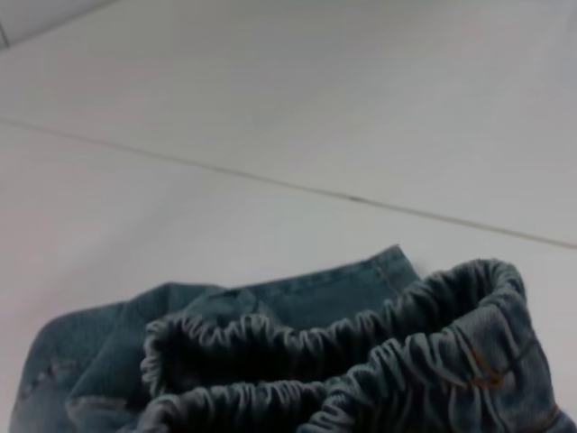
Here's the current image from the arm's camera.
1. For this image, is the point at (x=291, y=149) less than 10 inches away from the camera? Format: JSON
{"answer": false}
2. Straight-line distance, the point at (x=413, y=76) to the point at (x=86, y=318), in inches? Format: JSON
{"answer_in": 18.5}
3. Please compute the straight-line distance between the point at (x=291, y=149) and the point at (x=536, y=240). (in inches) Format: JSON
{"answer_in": 9.5}
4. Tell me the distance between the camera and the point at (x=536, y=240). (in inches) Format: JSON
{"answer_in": 15.3}
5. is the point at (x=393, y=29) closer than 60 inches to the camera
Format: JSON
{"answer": true}
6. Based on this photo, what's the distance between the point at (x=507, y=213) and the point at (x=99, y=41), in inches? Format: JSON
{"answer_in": 28.1}
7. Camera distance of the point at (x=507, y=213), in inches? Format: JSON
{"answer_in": 16.4}
